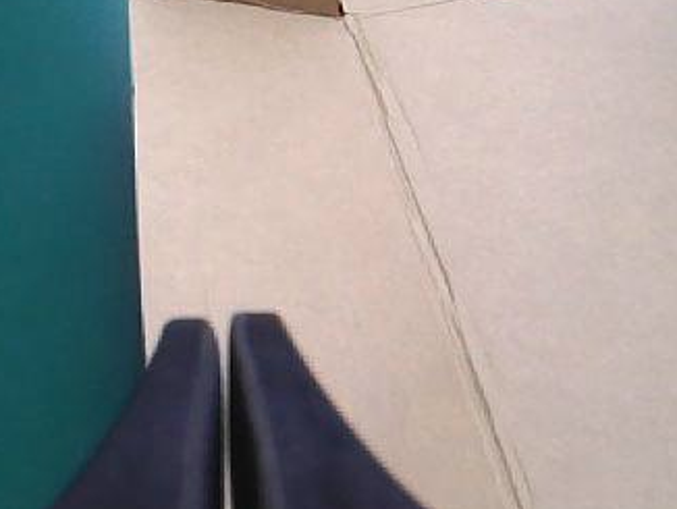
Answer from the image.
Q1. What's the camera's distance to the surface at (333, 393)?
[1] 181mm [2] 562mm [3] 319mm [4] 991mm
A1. 3

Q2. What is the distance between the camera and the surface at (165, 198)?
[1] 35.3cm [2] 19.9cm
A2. 1

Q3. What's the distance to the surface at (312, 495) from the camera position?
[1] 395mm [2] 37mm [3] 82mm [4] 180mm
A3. 3

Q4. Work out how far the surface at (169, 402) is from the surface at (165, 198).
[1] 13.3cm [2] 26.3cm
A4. 2

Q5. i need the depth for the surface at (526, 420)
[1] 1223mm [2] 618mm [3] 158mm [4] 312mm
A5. 4

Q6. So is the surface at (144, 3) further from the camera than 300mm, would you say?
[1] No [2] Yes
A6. 2

